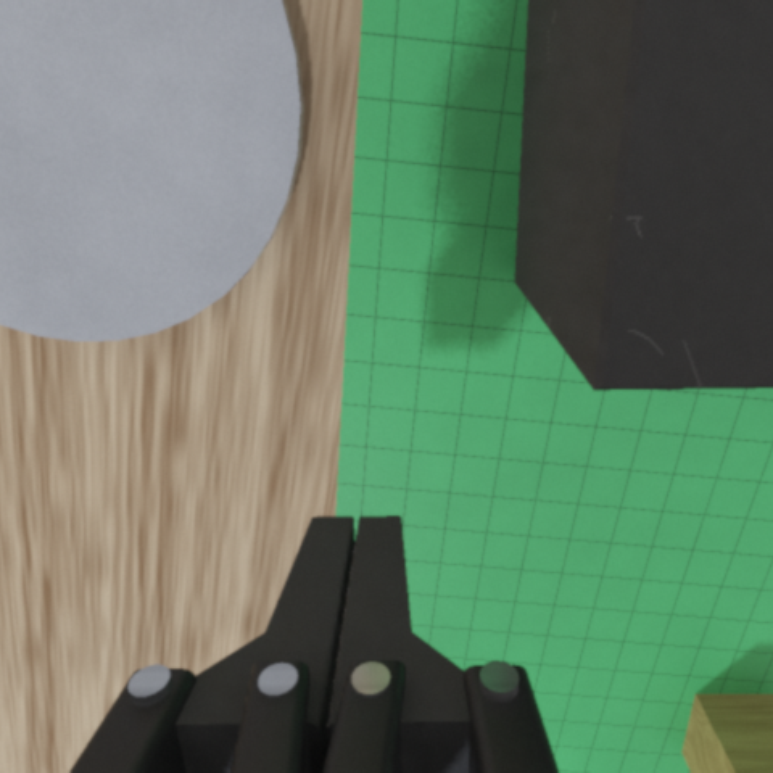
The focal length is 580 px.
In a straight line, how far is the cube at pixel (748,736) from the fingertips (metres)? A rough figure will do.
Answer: 0.14
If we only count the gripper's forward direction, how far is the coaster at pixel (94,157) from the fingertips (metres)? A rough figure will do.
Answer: 0.04
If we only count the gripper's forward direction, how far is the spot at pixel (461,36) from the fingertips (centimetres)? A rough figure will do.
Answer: 4
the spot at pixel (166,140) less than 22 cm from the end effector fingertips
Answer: yep
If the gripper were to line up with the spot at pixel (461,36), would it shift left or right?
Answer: right
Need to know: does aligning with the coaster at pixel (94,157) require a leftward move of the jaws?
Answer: yep
